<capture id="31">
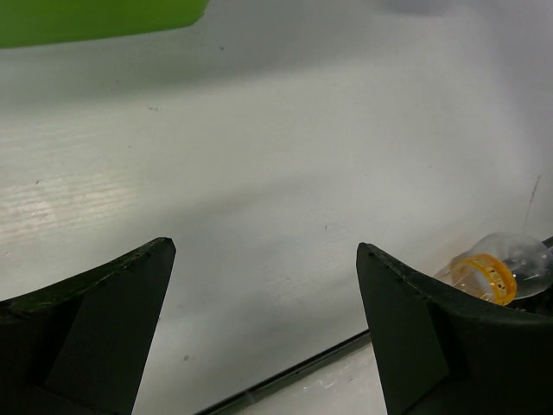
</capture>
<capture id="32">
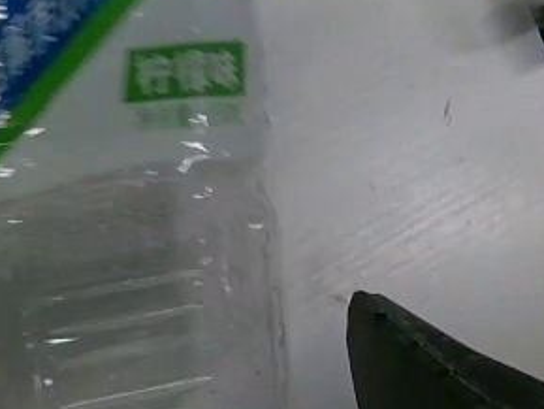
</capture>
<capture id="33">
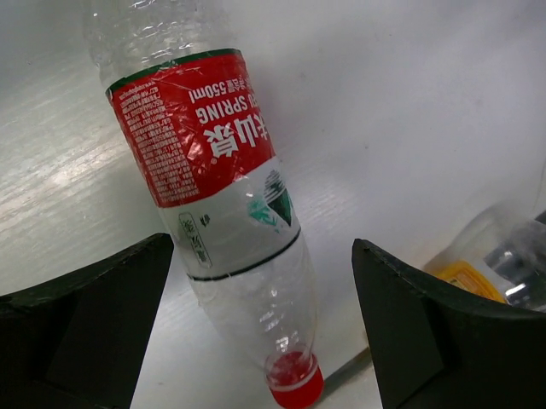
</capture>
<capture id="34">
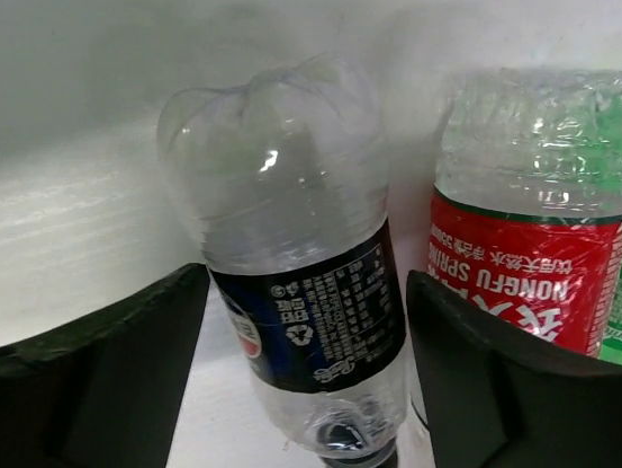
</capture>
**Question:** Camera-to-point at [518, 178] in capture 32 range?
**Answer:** 222 mm.

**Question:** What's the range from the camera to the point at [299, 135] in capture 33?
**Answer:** 206 mm.

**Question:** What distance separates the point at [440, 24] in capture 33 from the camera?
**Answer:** 223 mm.

